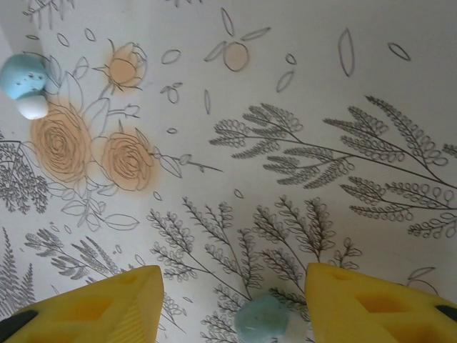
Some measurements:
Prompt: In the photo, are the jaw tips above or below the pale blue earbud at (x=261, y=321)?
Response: Above.

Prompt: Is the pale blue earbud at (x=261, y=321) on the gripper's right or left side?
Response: Right.

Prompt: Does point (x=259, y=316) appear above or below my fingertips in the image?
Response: Below.

